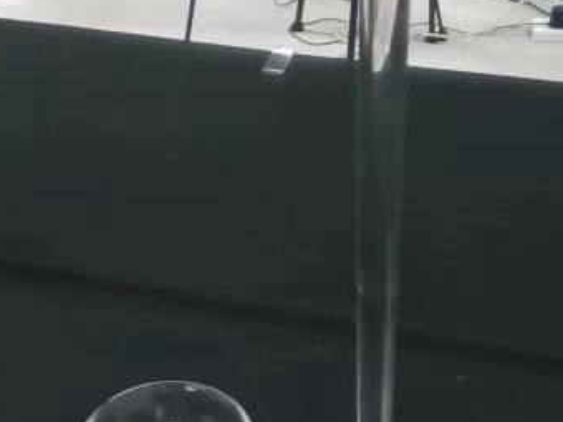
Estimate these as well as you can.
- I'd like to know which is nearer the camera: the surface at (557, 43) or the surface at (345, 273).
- the surface at (345, 273)
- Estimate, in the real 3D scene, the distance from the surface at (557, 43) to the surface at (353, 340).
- 2208 millimeters
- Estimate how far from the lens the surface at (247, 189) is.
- 698 millimeters
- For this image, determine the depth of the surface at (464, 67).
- 2510 millimeters
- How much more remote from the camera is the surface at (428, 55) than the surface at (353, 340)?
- 1984 millimeters
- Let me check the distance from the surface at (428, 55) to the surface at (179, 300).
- 2051 millimeters
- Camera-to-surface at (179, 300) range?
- 599 millimeters
